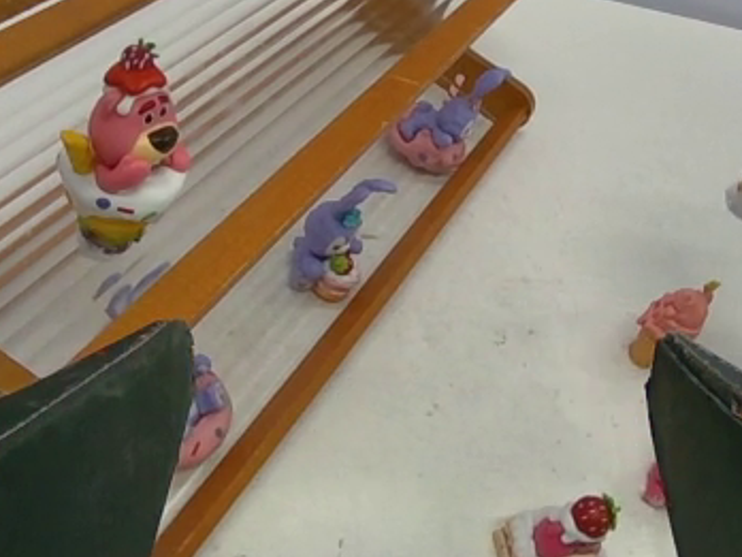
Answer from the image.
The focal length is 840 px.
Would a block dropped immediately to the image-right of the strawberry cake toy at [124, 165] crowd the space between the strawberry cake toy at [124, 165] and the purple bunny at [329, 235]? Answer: yes
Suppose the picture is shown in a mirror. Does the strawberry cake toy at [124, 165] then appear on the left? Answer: no
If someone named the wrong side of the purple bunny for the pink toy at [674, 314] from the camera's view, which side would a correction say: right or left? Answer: right
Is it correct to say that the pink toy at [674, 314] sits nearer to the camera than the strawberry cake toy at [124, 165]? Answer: no
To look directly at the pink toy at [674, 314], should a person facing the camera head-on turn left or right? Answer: left
